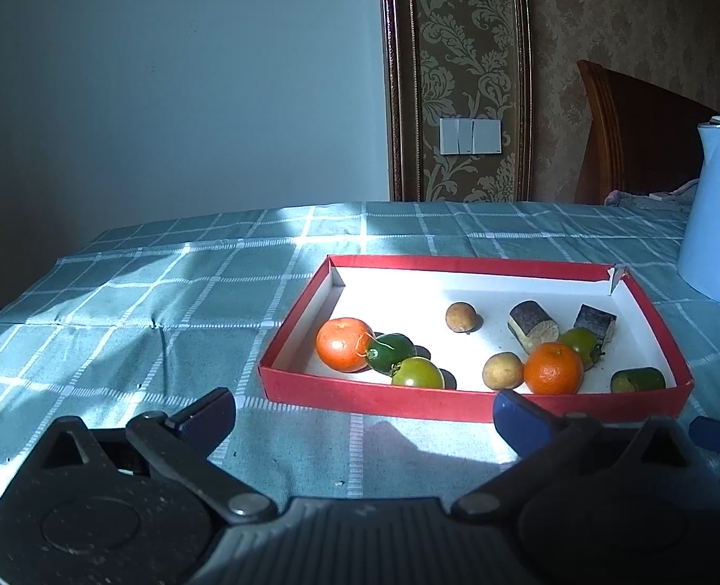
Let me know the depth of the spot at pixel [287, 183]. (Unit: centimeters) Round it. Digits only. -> 90
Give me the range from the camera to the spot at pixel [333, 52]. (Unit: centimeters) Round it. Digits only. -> 76
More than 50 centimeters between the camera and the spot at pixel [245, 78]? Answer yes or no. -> Yes.
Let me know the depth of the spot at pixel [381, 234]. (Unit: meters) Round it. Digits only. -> 0.56
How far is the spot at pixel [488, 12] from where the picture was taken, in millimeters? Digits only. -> 753
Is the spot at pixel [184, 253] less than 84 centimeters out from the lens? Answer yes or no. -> Yes.
